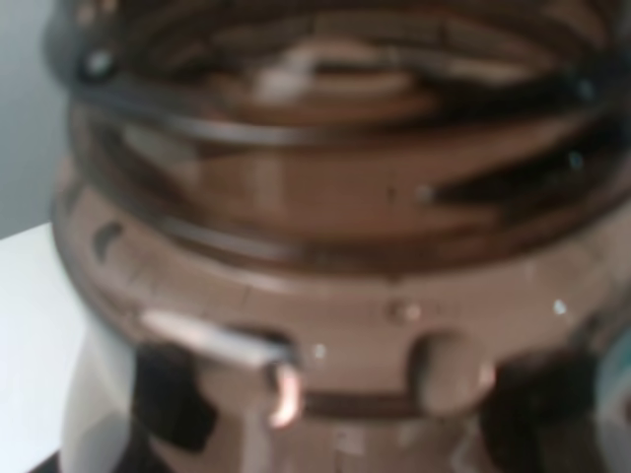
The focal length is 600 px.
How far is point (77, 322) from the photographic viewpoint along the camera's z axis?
0.29 m

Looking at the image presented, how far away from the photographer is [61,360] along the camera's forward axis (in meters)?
0.28

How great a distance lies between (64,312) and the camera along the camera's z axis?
300 millimetres

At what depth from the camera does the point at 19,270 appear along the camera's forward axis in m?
0.32

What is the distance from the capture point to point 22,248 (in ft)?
1.10
